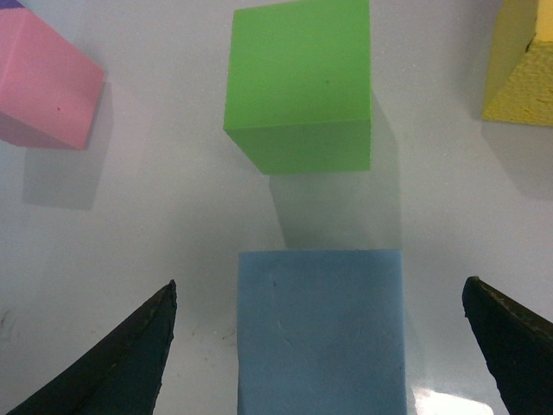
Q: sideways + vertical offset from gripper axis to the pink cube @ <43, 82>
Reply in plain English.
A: In the tool frame, pointing the fingers straight at the pink cube @ <43, 82> calls for a shift of 15 cm left and 3 cm up.
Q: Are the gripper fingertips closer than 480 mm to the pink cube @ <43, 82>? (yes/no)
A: Yes
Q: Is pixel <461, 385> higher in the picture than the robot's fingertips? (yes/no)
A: No.
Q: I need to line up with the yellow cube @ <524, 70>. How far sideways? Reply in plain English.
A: The lateral move that lines the hand up with the yellow cube @ <524, 70> is 9 cm right.
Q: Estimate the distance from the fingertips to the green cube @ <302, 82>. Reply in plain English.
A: The Euclidean distance from the gripper fingertips to the green cube @ <302, 82> is 9 cm.
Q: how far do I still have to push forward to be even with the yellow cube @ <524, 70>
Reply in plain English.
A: For the fingertips to be even with the yellow cube @ <524, 70>, the arm must advance 8 cm.
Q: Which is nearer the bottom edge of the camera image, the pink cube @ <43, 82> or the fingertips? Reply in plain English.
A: The fingertips are nearer the bottom of the camera image than the pink cube @ <43, 82>.
